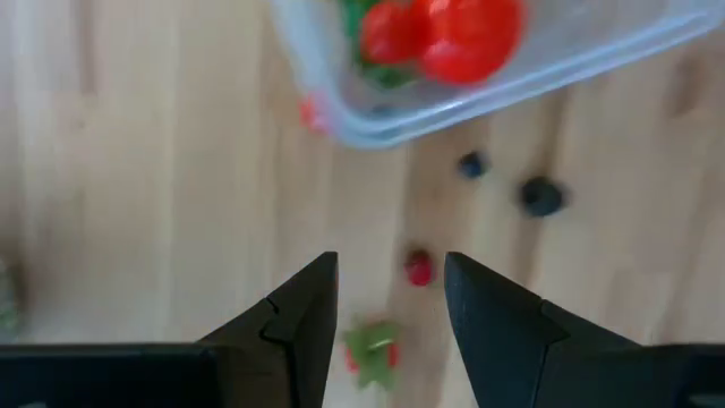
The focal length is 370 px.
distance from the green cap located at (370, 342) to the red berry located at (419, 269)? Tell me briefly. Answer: Close to 6.1 cm.
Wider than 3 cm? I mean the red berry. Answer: nope
